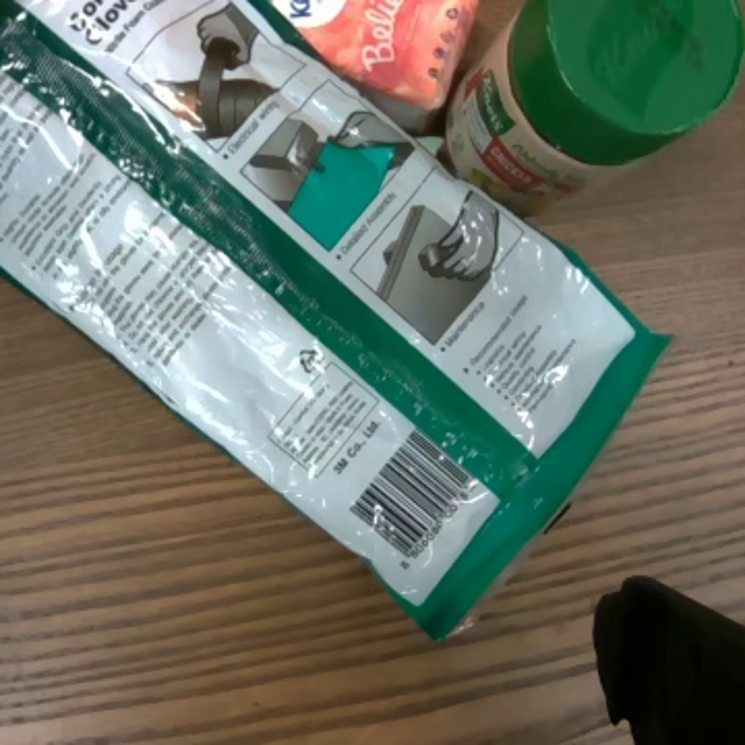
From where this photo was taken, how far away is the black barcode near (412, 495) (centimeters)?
around 23cm
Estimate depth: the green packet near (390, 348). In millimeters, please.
around 224mm
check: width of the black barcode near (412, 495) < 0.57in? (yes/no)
no
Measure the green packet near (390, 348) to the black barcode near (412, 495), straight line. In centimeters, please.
around 5cm
